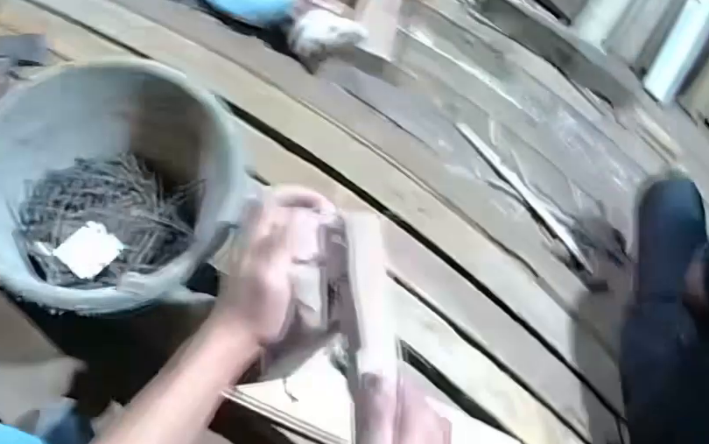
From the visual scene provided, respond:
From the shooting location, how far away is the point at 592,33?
61.70 inches

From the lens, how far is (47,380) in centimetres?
53.9

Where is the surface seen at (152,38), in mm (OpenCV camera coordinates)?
(-311, -317, 816)

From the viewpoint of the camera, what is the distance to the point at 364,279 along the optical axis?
38.8 centimetres

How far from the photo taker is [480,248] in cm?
83.5

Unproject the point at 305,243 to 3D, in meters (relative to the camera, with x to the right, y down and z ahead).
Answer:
(-0.038, 0.016, 0.412)

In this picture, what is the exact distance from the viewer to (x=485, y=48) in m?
1.312

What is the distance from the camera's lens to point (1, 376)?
51.4 centimetres

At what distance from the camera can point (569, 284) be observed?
0.874 metres

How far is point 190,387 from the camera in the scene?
32.5 cm

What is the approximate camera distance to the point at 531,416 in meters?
0.720
